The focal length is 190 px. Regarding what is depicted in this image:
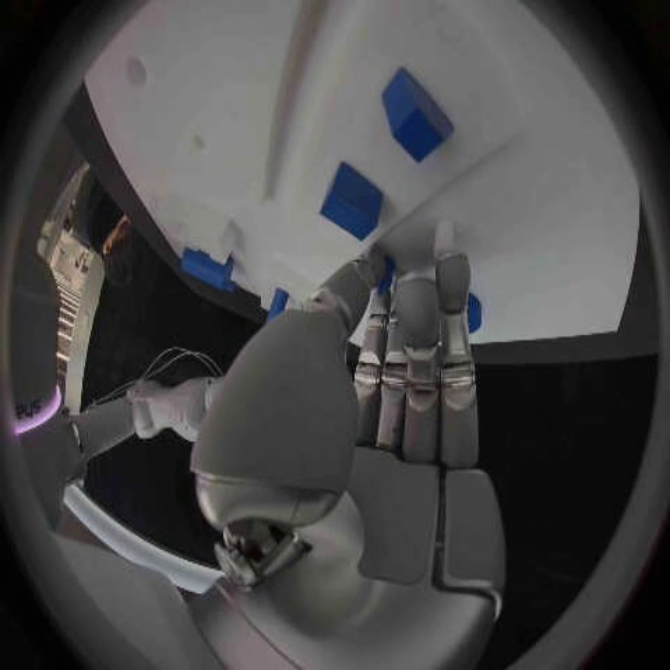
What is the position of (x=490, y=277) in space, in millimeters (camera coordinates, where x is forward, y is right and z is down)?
(93, 95, -29)

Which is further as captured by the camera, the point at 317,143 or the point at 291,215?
the point at 291,215

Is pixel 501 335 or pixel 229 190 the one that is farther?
pixel 501 335

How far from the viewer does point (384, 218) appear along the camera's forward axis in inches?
3.27

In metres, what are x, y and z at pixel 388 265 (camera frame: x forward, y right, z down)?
(0.116, 0.032, -0.036)

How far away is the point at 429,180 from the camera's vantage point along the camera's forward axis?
58 millimetres

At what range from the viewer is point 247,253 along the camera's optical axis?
0.576ft

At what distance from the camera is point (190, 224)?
117mm

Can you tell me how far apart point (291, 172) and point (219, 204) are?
0.238 ft

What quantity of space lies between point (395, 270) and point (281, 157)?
9.2cm

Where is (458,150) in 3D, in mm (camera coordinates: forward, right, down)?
(44, 41, -51)

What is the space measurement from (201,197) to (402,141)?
0.479ft

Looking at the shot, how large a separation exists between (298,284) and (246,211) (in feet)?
0.260

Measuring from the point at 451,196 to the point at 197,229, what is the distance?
176mm

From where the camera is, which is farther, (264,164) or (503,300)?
(503,300)

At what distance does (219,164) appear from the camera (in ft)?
0.249

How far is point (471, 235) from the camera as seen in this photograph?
0.076 meters

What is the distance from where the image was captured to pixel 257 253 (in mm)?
169

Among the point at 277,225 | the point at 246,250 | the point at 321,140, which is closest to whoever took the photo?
the point at 321,140

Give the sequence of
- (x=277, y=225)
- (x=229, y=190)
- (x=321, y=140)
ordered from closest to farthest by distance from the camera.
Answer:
1. (x=321, y=140)
2. (x=229, y=190)
3. (x=277, y=225)

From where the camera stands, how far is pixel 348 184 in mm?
64

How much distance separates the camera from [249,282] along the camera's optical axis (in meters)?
0.256

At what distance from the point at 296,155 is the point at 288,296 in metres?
0.138
